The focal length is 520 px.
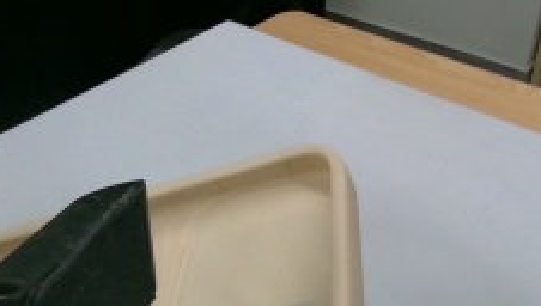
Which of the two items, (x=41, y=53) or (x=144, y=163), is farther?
(x=41, y=53)

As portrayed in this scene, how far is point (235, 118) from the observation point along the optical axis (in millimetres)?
442

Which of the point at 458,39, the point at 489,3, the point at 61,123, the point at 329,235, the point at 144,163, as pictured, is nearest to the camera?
the point at 329,235

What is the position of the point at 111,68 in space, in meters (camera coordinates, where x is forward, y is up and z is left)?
(1.351, 0.211, 0.392)

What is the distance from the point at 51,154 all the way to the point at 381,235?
268mm

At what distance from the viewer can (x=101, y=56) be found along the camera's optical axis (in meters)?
1.32

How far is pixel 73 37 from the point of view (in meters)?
1.24

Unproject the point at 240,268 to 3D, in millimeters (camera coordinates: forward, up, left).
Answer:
(143, -32, 8)

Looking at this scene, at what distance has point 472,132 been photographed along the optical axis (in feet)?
1.29

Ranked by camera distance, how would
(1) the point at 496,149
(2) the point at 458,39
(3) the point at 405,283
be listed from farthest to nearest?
(2) the point at 458,39
(1) the point at 496,149
(3) the point at 405,283

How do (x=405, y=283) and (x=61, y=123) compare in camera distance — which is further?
(x=61, y=123)

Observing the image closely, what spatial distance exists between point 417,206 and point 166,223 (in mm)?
217

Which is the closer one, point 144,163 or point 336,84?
point 144,163

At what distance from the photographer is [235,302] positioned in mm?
138

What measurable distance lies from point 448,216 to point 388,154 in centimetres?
7.4

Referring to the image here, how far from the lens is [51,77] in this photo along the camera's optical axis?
123.1 cm

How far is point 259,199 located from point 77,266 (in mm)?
84

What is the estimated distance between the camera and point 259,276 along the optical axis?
0.454 ft

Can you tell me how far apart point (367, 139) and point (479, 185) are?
0.09 metres

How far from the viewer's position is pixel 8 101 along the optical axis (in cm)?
116.9

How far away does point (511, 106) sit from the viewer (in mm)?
446

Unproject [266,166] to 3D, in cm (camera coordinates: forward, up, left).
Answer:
(15.1, -0.4, 0.1)
